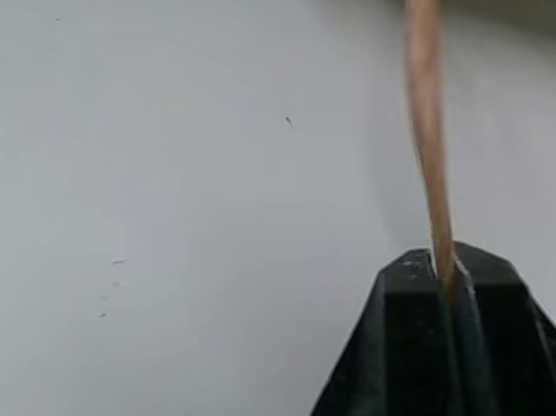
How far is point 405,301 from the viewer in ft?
0.242

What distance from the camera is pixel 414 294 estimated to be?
0.075 metres

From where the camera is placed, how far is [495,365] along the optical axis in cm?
6.4

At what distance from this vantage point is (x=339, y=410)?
2.57 inches

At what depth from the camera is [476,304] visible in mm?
71

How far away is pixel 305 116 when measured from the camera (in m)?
0.158

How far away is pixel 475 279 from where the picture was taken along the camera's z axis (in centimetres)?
7.5
